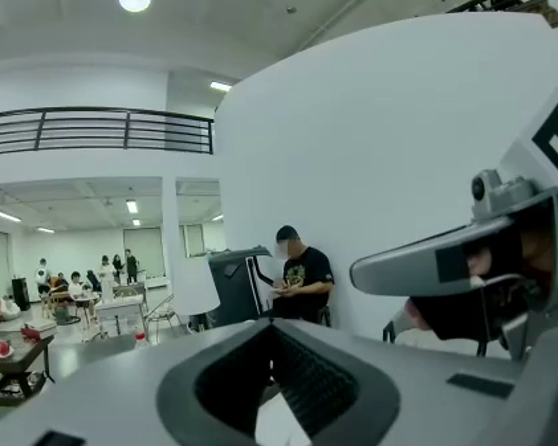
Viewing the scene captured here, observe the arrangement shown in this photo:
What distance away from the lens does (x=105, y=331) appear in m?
2.221

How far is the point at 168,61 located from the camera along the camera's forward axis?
299.4 cm

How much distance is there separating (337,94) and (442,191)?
105.8 centimetres

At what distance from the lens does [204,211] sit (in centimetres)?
593.8

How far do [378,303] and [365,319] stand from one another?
0.174 meters

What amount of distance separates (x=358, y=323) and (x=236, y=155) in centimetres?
249.9

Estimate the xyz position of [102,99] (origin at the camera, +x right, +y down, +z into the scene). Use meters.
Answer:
(-3.008, -2.151, 2.412)

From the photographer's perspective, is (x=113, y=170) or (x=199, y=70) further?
(x=199, y=70)

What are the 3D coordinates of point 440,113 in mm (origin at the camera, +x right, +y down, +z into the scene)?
(942, -633, 906)

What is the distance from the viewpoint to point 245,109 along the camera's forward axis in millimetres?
2486

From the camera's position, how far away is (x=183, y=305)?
546 mm

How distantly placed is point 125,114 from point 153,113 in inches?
19.06

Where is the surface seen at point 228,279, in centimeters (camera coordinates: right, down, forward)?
(-41.6, 47.6, 160.0)

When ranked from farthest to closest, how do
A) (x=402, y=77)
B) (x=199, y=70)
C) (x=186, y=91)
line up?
(x=186, y=91) → (x=199, y=70) → (x=402, y=77)

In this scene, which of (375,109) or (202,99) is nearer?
(375,109)

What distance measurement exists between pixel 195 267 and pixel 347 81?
5.413 ft

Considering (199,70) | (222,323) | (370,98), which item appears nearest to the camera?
(370,98)

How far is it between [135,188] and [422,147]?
440.1 centimetres

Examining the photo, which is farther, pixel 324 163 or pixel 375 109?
pixel 324 163

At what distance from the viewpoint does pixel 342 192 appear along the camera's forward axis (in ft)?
4.815

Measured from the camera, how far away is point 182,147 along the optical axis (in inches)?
128.04

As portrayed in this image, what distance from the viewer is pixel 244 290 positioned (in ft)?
5.450

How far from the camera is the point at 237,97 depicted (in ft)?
8.703
